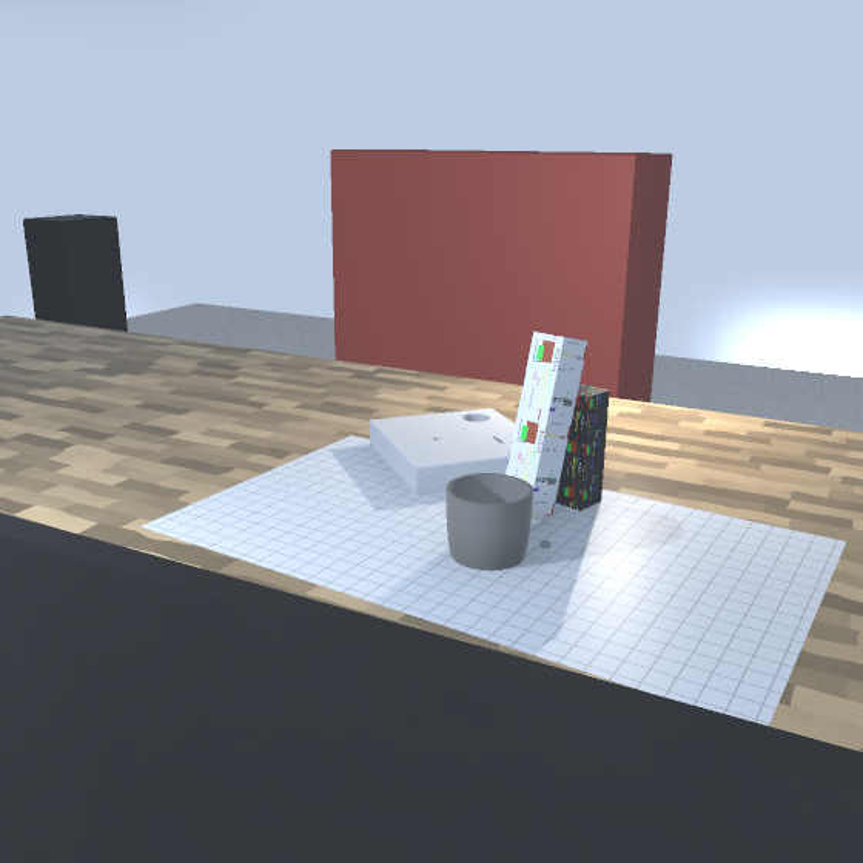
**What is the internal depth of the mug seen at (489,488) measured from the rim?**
66 mm.

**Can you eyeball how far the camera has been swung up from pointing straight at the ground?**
72 degrees.

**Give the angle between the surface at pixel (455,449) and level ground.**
0 degrees.

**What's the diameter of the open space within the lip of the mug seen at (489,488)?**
80 mm.

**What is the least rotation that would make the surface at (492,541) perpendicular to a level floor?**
4 degrees.

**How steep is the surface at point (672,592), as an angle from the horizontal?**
0 degrees.

